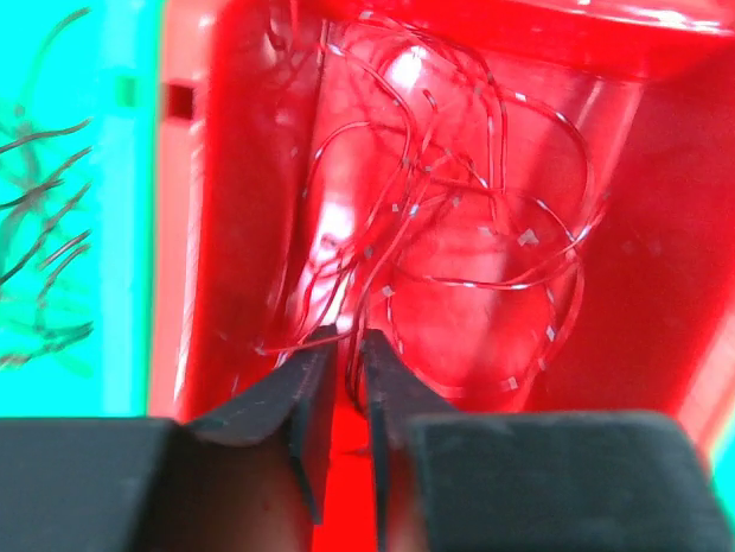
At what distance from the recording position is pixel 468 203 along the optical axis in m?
0.160

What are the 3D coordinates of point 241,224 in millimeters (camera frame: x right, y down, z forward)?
(-33, -13, 123)

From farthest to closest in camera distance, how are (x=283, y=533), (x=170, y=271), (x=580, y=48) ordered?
1. (x=580, y=48)
2. (x=170, y=271)
3. (x=283, y=533)

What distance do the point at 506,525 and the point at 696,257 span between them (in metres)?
0.116

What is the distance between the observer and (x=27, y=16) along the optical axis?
15.8 centimetres

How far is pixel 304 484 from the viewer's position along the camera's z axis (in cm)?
7.3

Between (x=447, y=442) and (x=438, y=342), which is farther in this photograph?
(x=438, y=342)

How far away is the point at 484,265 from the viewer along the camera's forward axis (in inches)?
6.49

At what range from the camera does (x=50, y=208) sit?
0.177 meters

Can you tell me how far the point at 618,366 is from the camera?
13.6 centimetres

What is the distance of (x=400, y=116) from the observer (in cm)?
15.4

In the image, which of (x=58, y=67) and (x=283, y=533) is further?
(x=58, y=67)

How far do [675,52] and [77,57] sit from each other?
185 millimetres

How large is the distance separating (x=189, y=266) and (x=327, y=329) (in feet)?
0.156

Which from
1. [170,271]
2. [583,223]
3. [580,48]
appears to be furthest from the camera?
[583,223]

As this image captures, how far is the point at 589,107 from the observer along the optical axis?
0.485 feet

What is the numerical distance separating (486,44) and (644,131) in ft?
0.180

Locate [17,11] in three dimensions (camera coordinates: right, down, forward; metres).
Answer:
(-0.119, -0.089, 0.158)

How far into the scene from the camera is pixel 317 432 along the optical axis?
0.283 ft

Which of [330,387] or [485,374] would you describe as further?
[485,374]

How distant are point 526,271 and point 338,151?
7.8cm

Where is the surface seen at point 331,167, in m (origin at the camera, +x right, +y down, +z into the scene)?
(-0.012, -0.037, 0.161)

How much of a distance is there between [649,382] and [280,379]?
98 millimetres
